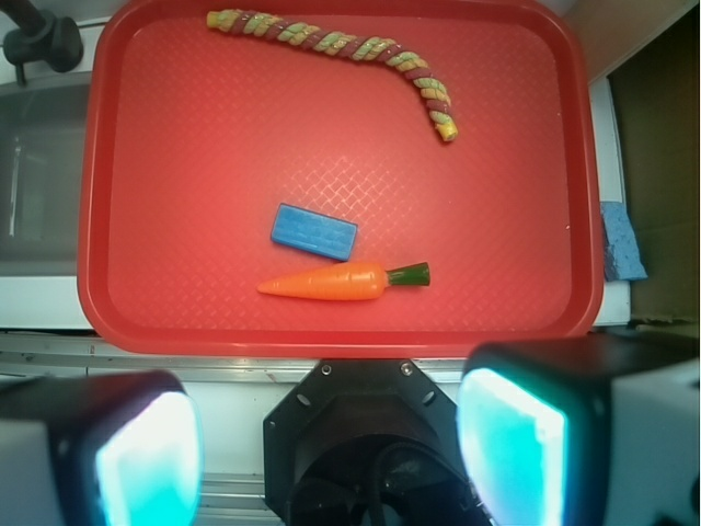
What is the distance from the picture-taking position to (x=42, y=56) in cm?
28.3

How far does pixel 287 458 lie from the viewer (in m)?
0.270

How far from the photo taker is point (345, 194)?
28.8 centimetres

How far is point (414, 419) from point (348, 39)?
0.292 meters

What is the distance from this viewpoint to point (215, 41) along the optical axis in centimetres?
29.1

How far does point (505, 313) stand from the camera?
287mm

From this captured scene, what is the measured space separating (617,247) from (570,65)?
0.159 metres

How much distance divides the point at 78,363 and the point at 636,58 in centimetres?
53.4

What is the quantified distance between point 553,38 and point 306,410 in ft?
1.229

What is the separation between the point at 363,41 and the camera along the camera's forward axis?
0.282 meters

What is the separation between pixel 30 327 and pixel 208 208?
0.182 meters

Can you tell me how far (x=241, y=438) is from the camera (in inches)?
11.08

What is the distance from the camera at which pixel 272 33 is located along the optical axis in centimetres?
28.3

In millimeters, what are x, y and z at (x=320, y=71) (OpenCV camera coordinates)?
(-10, -161, 291)

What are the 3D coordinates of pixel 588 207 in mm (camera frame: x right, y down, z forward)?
(207, -49, 281)

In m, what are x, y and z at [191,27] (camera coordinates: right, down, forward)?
(-0.120, -0.203, 0.291)

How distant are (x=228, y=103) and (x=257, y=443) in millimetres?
274

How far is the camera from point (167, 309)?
0.281m
